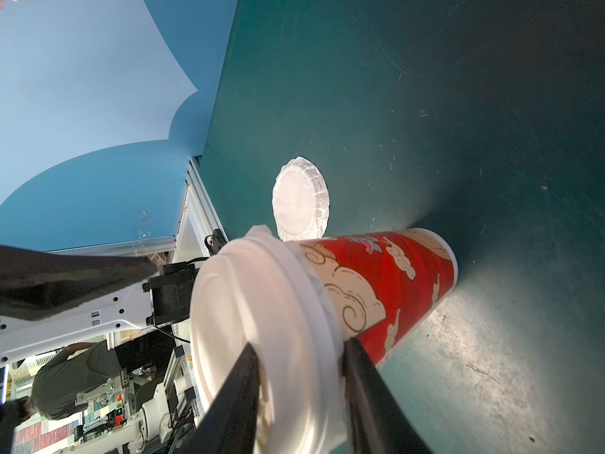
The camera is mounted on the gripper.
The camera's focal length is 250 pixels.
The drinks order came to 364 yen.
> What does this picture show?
It shows a red patterned cup with a white lid on a dark green surface, with a small round white object with a ridged edge near it.
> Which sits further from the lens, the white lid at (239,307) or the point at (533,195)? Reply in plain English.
Comparing how far the point at (533,195) and the white lid at (239,307) are from the camera, the farther is the point at (533,195).
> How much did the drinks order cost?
It cost 364 yen.
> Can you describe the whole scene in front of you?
A red cup with cloud-like designs and a white lid is on a worn, dark green surface, beside a small round white item with a ridged edge. Dark gripper fingers are close to the lid. In the background there are blue and pale panels, some white and black equipment, and a person in dark clothing.
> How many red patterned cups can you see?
Just one.
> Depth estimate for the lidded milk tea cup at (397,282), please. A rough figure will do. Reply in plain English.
The depth of the lidded milk tea cup at (397,282) is 5 inches.
